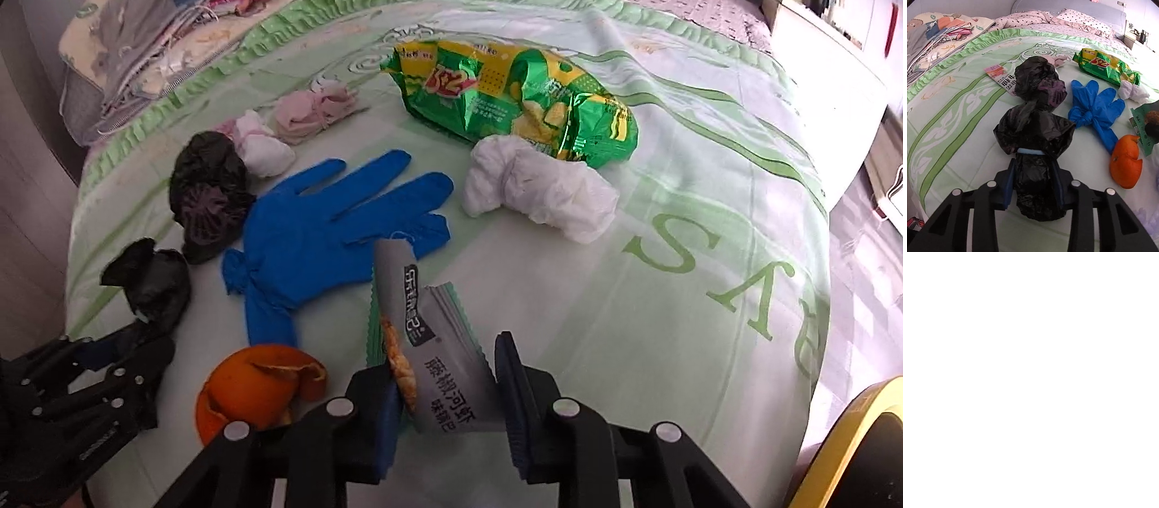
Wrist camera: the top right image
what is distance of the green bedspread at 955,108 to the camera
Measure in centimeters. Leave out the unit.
18.2
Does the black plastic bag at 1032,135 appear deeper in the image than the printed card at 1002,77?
No
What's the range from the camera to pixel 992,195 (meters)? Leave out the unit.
0.065
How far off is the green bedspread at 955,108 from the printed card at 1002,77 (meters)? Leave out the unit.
0.111
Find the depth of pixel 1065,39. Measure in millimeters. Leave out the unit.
523
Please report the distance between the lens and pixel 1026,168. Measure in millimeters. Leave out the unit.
100
